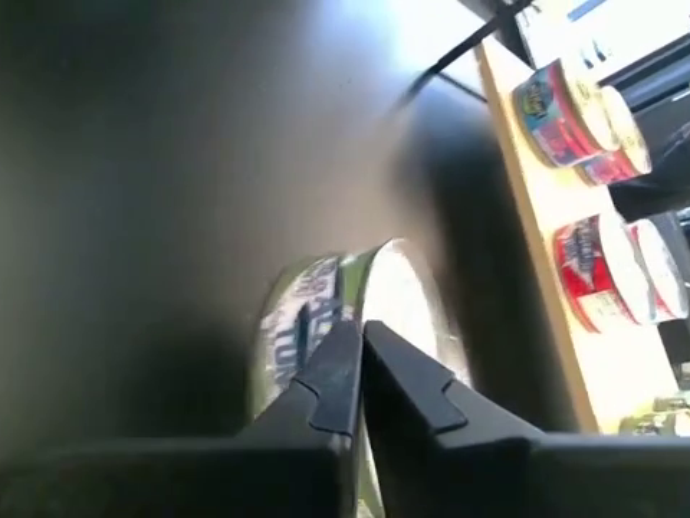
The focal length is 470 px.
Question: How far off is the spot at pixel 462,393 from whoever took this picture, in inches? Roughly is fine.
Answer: ~3 inches

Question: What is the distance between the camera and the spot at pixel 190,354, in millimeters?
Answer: ~169 millimeters

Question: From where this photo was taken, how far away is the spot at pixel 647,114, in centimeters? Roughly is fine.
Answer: ~337 centimeters

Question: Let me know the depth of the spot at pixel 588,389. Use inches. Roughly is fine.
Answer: ~12 inches

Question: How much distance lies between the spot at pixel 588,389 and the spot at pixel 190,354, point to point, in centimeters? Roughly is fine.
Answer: ~25 centimeters

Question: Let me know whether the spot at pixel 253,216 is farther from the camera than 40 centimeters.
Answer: no

